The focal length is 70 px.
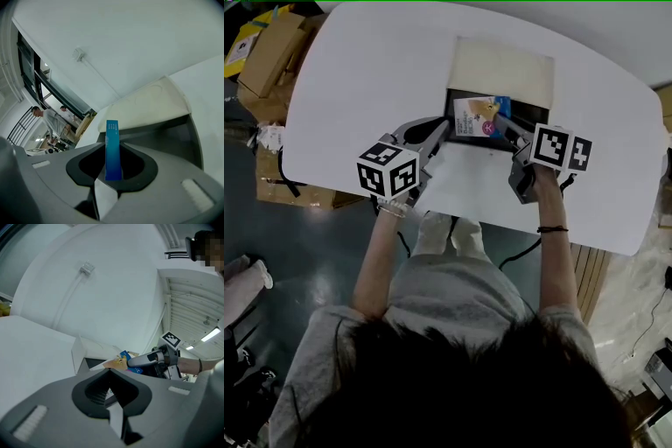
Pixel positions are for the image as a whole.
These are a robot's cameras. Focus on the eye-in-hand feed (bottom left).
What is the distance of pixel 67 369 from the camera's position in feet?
0.605

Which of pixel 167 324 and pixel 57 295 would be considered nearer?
pixel 57 295

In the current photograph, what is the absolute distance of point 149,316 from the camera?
119.9 centimetres

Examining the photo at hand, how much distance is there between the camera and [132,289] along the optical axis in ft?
2.204

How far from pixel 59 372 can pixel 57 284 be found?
51.4cm

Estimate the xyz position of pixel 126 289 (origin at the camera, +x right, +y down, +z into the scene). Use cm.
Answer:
(16.5, -50.5, 63.2)

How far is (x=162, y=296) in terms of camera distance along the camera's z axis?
1.330 metres

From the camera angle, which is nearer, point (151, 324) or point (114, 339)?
point (114, 339)

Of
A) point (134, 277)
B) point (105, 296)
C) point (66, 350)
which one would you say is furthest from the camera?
point (134, 277)

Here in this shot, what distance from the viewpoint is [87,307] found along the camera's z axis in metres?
0.485

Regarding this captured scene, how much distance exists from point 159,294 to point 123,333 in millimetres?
1373

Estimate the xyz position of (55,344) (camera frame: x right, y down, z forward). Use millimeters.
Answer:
(-267, 41, 250)

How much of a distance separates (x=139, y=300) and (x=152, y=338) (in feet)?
4.231

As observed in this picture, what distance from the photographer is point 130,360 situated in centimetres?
18.3

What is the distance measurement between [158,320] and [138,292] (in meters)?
1.365

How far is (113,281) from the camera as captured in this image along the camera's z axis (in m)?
0.507

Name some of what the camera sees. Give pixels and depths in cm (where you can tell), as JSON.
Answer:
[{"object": "open box", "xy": [78, 355]}, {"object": "bandage box", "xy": [123, 360], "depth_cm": 19.1}]

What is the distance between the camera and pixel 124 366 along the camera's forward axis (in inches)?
6.97
